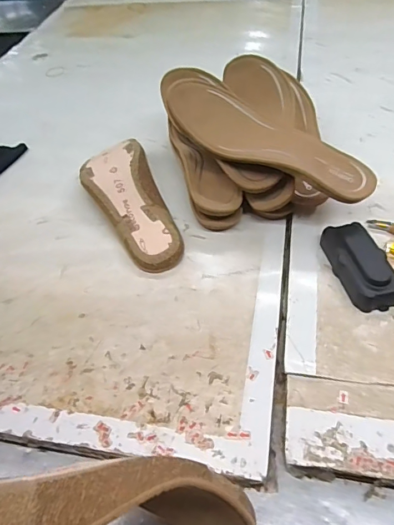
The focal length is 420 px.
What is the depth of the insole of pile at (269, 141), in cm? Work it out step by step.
Edge pixels: (161, 87), (365, 199)
Physical size: about 26.6 cm
Apparent size = sqrt((365 - 161)^2 + (199 - 87)^2) = 233 px
Depth = focal length * physical size / apparent size = 420 * 26.6 / 233 = 47.9 cm
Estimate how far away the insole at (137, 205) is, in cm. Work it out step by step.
Edge pixels: (105, 150), (167, 270)
Physical size: about 16.6 cm
Apparent size = sqrt((167 - 105)^2 + (270 - 150)^2) = 135 px
Depth = focal length * physical size / apparent size = 420 * 16.6 / 135 = 51.6 cm
